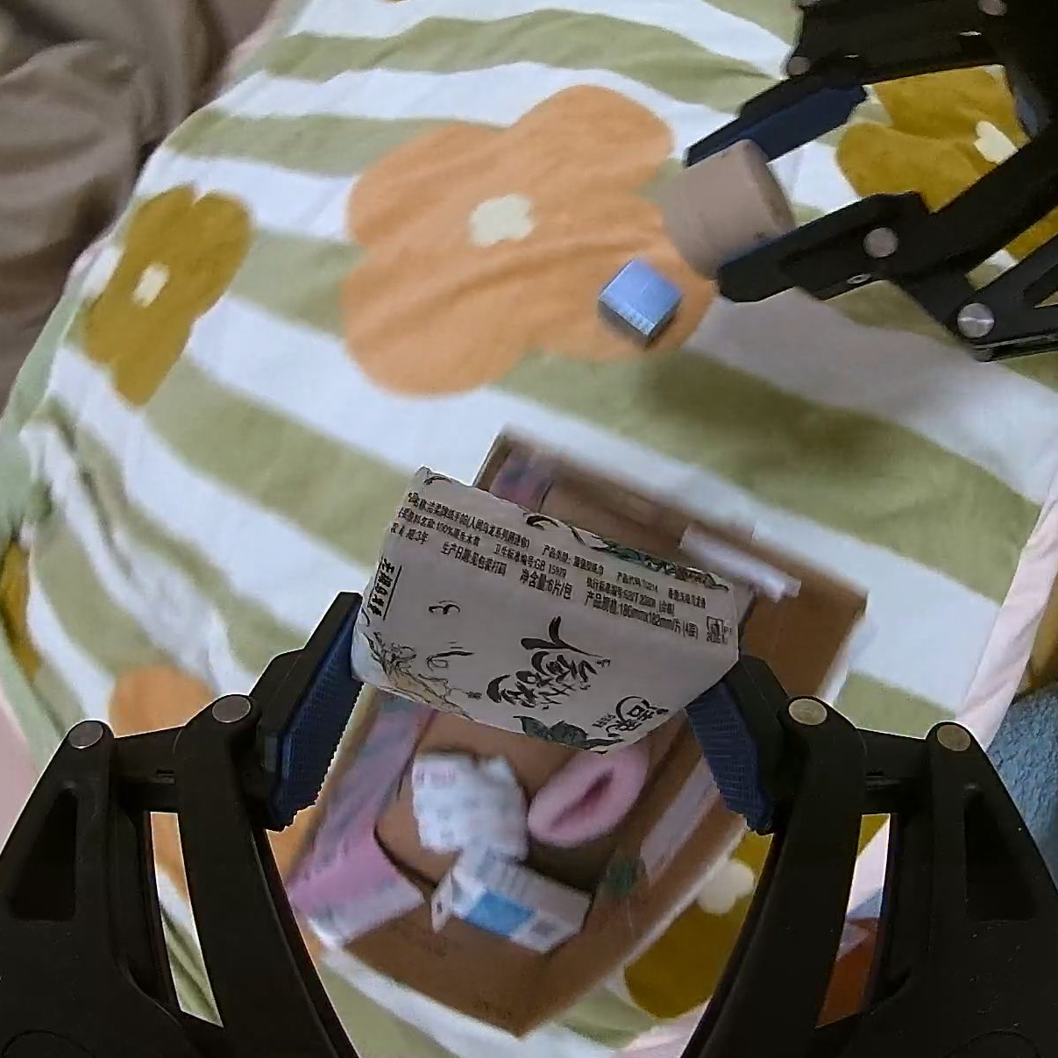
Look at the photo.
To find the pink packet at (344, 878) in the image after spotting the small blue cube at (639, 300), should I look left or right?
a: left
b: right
a
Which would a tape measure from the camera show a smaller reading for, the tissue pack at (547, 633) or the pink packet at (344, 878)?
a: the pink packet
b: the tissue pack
b
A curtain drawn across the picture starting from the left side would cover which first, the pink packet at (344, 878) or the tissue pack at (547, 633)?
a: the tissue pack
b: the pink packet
b
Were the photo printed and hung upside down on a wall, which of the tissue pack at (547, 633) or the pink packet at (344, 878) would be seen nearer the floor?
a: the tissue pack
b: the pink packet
a
